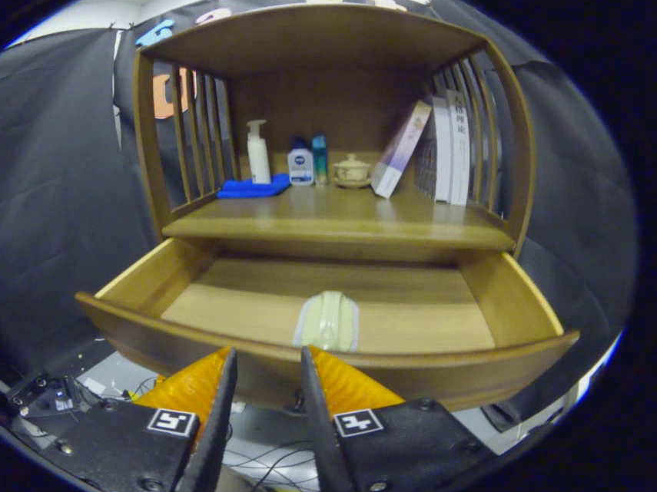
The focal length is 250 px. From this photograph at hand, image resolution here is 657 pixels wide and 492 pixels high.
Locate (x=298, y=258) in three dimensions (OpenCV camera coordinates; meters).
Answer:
(-0.056, 0.026, 0.472)

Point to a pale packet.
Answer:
(327, 321)

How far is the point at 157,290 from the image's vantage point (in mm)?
302

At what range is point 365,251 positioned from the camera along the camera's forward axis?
1.519 ft

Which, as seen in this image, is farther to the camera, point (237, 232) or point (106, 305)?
point (237, 232)

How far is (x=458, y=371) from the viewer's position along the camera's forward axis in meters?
0.133

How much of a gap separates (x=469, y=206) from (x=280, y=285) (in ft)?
1.292

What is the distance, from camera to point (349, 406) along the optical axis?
8.0 cm

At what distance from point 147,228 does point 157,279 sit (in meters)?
0.981

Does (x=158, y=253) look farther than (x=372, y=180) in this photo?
No

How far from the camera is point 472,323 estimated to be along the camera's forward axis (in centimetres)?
30.4

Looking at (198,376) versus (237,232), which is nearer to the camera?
(198,376)

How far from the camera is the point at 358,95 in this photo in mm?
501

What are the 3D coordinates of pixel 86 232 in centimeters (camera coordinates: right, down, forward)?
(-100.9, -8.5, 69.9)

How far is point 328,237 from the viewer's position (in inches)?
12.24

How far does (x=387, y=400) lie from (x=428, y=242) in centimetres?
25.0

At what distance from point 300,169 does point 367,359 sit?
52.9cm

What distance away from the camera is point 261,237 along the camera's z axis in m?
0.317
